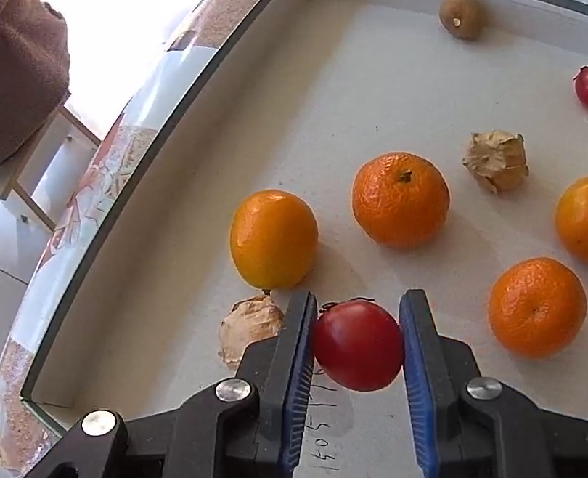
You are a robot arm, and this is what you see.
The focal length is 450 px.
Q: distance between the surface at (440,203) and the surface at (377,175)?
around 2.6 cm
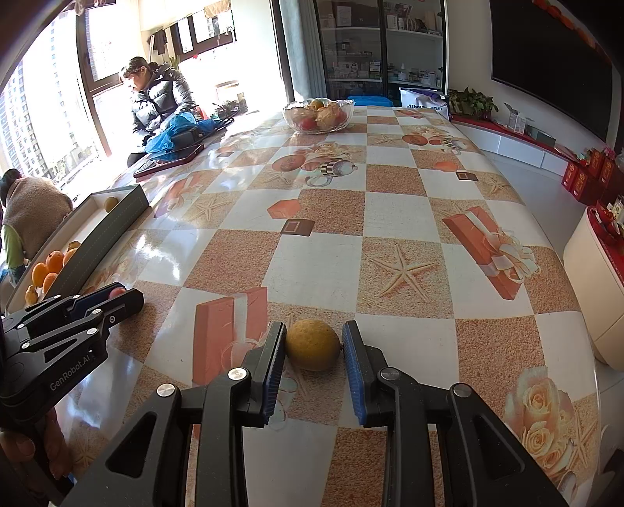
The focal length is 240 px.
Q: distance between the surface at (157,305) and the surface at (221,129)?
around 50.6 cm
